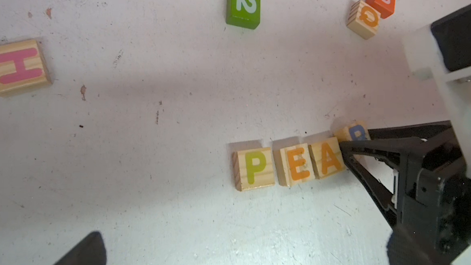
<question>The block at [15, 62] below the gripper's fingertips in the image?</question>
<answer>no</answer>
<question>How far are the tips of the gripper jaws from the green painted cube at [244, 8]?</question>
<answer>19.7 cm</answer>
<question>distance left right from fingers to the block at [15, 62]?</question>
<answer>left by 14.7 cm</answer>
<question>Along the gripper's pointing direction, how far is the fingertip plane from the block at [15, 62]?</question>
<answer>10.8 cm</answer>
